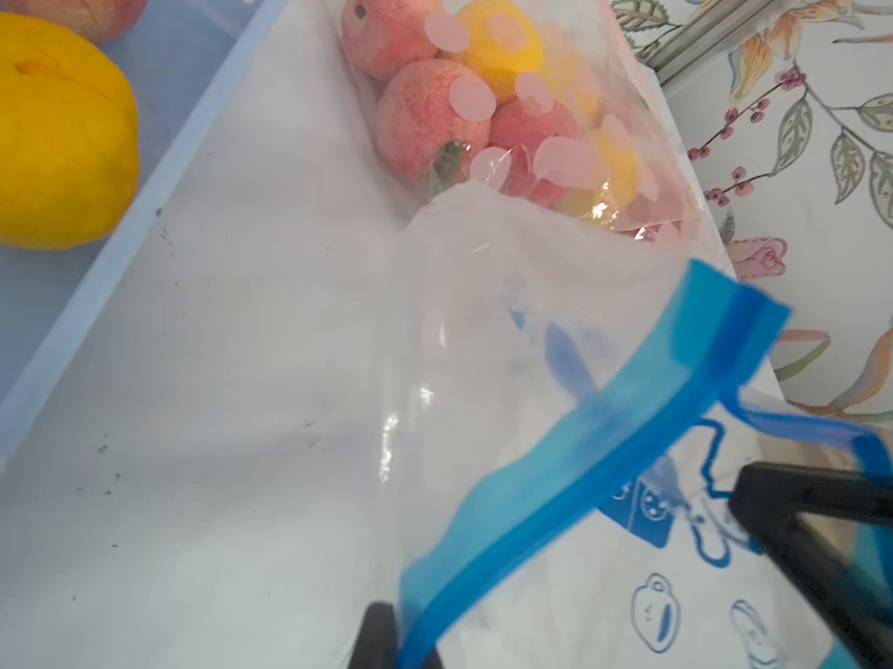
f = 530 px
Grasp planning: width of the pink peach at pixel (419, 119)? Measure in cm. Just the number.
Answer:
5.8
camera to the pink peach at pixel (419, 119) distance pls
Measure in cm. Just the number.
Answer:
26.6
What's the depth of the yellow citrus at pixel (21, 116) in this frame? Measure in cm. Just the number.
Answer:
14.6
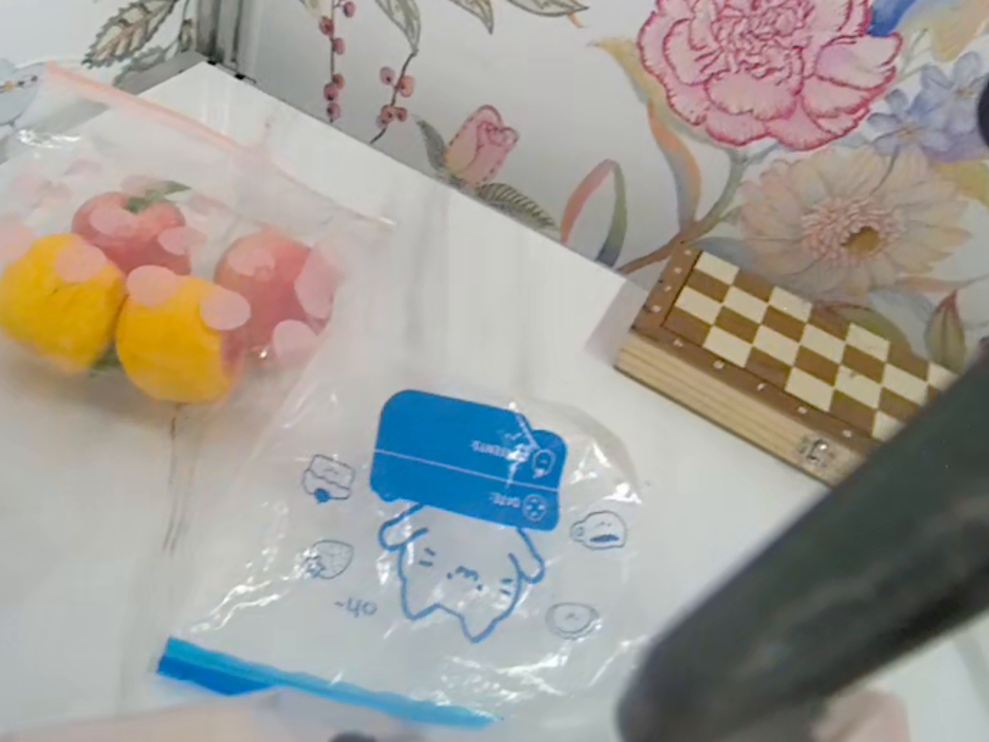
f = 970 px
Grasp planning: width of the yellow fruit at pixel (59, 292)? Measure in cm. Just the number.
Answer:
5.8
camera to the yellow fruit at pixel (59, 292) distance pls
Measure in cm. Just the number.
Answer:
46.6
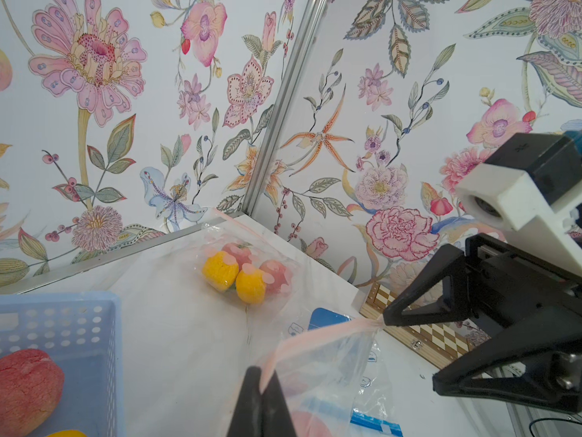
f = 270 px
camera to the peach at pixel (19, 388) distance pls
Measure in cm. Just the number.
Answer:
23.1
